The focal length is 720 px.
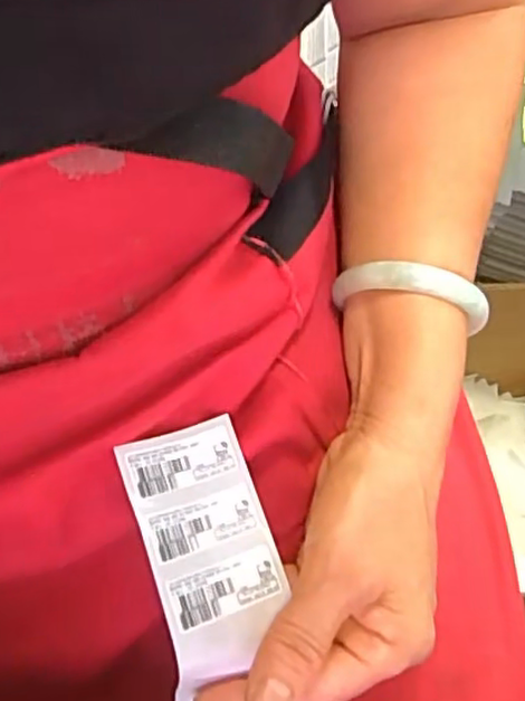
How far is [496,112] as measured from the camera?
1.057ft

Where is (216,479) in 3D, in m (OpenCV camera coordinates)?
(-0.019, 0.053, 0.295)

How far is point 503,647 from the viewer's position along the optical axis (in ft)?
1.097

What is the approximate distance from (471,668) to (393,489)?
11.5cm

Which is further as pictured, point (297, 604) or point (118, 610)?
point (118, 610)

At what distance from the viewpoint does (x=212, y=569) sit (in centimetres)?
28.0

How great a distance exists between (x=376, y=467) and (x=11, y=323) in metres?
0.142

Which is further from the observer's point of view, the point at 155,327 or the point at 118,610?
the point at 118,610

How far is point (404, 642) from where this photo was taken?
0.264 metres

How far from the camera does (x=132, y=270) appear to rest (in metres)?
0.258

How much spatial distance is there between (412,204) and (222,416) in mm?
126

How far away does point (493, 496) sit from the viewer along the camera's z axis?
1.224ft

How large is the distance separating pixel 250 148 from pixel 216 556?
15.5cm

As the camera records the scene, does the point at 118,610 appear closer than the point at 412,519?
No

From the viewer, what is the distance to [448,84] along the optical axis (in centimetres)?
31.7

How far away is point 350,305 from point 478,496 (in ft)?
0.416

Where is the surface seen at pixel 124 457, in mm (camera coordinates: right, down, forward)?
(-54, 42, 282)

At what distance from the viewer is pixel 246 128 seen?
236mm

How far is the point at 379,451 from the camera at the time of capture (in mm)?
276

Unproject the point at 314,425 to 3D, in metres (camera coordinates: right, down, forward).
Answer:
(0.023, 0.033, 0.318)

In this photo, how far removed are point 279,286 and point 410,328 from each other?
0.057 m
